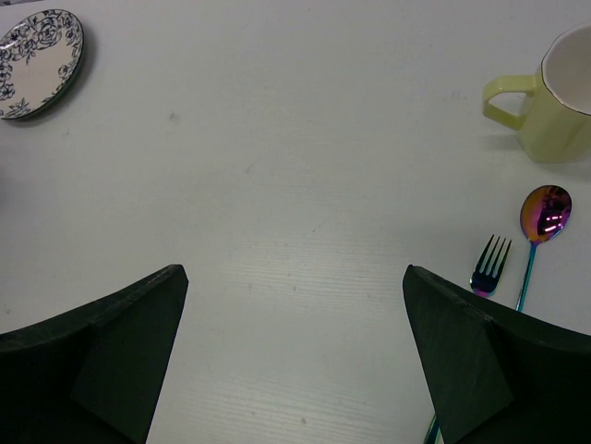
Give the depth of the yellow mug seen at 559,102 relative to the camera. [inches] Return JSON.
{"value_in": 10.5}
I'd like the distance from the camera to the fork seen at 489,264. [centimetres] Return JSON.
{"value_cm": 34.8}
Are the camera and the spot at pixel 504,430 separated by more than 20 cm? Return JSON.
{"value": false}
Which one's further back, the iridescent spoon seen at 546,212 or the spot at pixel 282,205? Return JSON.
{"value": "spot at pixel 282,205"}
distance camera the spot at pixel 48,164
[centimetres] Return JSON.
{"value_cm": 55.8}
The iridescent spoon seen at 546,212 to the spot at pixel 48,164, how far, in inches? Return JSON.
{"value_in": 25.8}
